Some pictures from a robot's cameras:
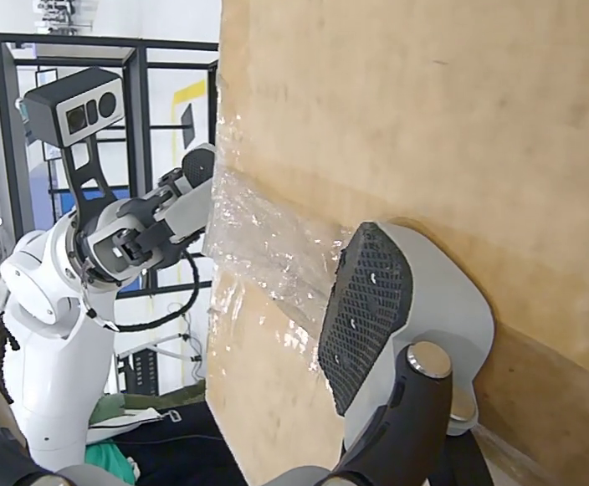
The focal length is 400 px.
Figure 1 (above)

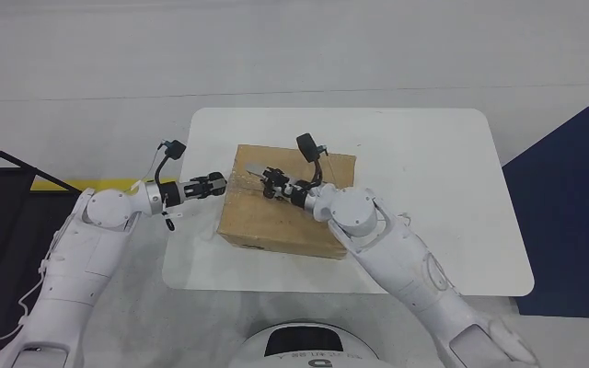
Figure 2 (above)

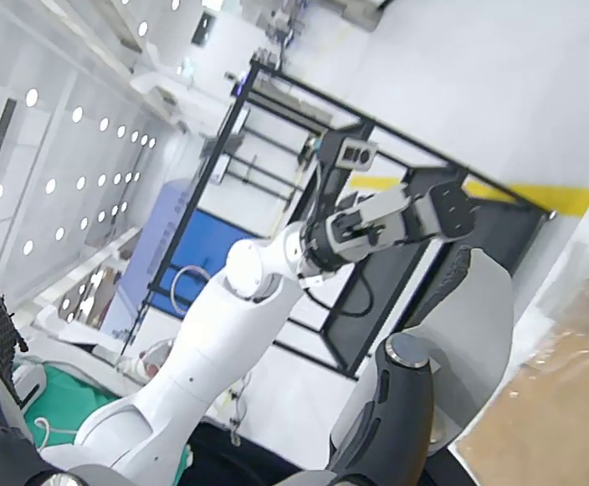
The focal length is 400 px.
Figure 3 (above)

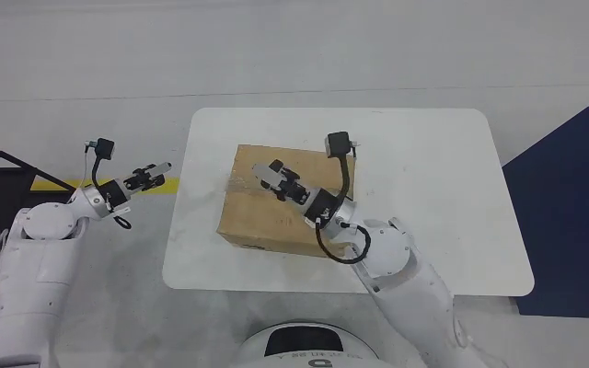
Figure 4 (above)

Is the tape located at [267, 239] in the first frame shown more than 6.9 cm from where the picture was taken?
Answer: yes
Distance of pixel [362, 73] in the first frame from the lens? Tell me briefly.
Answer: That's 10.6 cm.
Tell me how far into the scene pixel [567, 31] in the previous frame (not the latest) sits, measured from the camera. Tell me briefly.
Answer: The depth is 167.1 cm.
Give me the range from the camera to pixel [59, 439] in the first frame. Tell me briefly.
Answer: It's about 38.6 cm away.
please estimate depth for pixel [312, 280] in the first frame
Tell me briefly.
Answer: The depth is 13.7 cm.
